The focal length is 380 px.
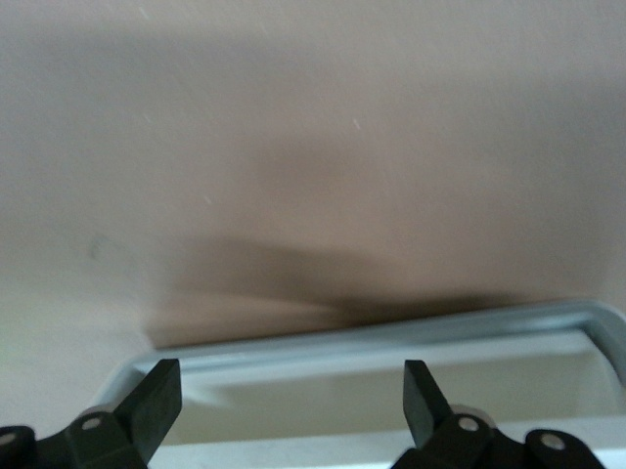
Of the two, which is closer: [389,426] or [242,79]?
[242,79]

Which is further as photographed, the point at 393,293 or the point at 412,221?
the point at 393,293

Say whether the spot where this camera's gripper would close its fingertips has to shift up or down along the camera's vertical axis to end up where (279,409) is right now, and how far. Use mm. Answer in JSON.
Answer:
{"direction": "down", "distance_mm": 32}

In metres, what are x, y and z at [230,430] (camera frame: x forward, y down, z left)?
(0.209, 0.106, 0.047)

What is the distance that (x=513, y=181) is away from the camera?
0.553 feet

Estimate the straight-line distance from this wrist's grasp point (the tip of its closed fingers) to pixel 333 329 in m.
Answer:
0.063

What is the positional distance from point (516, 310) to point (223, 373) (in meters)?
0.166

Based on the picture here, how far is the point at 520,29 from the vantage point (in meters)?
0.139

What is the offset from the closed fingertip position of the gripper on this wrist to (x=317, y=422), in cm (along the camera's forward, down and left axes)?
(3.7, 3.6, -1.1)

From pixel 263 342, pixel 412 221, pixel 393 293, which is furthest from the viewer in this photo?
pixel 263 342

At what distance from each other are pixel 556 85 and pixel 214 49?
0.446 ft

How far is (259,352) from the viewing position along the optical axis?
0.724 feet

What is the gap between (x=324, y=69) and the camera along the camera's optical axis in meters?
0.152

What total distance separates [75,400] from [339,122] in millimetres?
284

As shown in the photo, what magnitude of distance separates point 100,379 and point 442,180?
26.5 cm

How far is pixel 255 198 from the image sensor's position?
184 millimetres

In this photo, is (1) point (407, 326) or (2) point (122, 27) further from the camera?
(1) point (407, 326)

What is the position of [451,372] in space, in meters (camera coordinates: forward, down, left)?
(0.197, 0.070, -0.071)

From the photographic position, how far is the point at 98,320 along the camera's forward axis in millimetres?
238

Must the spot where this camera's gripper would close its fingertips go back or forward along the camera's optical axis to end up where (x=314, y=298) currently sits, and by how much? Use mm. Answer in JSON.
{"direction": "forward", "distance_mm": 48}

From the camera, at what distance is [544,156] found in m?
0.162

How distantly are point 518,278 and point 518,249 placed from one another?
1.8 centimetres

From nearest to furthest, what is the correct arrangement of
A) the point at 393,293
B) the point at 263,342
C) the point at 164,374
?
the point at 164,374
the point at 393,293
the point at 263,342

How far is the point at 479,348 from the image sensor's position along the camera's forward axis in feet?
0.650

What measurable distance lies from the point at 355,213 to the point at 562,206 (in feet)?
0.311

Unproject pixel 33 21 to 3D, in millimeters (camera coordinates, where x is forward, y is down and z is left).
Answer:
(152, -88, 114)

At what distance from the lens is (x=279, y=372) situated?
21.3 cm
